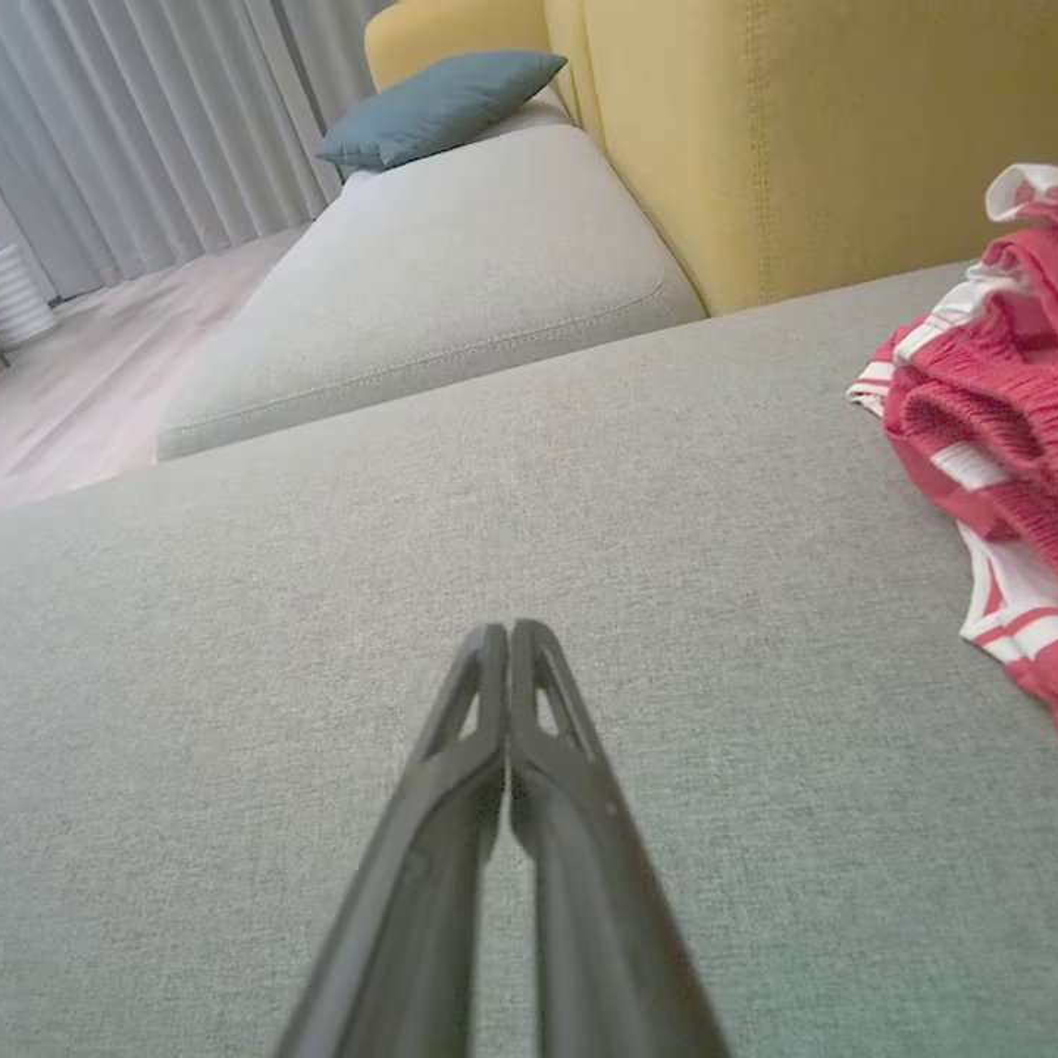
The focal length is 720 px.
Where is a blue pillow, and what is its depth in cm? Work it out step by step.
Position in the image: (431, 112)
Edges: (334, 162), (546, 53)
Span in pixels = sqrt((546 - 334)**2 + (162 - 53)**2) = 238 px
Physical span ~ 52.3 cm
Distance = focal length * physical span / span in pixels = 720 * 52.3 / 238 = 158.2 cm
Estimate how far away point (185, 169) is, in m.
3.396
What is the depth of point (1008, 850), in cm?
17.4
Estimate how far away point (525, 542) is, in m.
0.302
